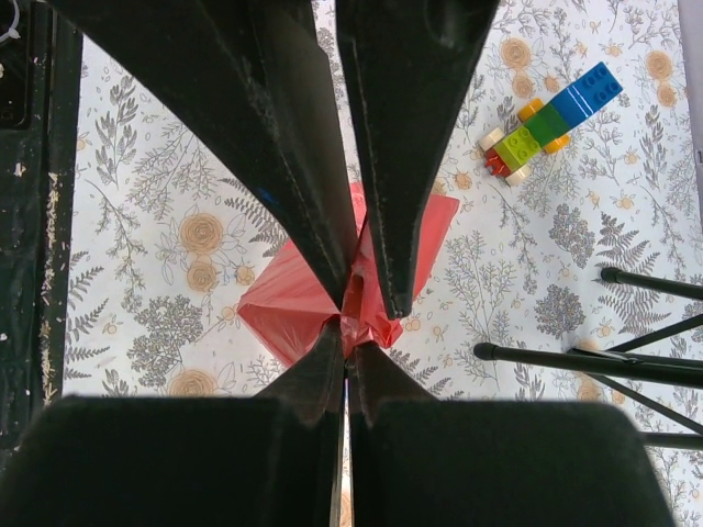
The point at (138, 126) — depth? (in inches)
Depth: 16.1 in.
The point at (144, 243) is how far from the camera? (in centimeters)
Close to 39.8 cm.
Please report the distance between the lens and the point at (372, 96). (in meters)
Depth: 0.061 m.
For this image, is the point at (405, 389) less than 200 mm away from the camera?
yes
